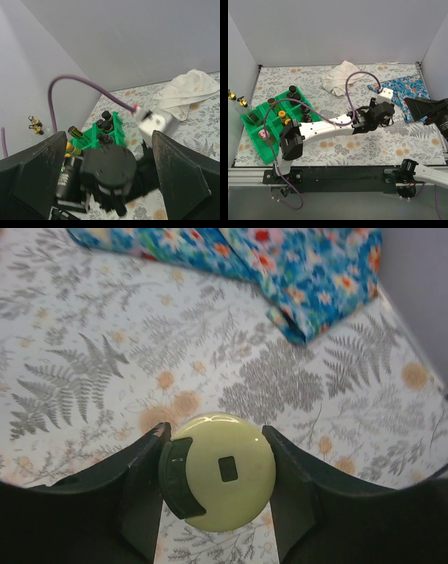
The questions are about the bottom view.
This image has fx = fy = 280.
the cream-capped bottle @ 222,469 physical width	0.046 m
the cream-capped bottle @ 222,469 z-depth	0.108 m
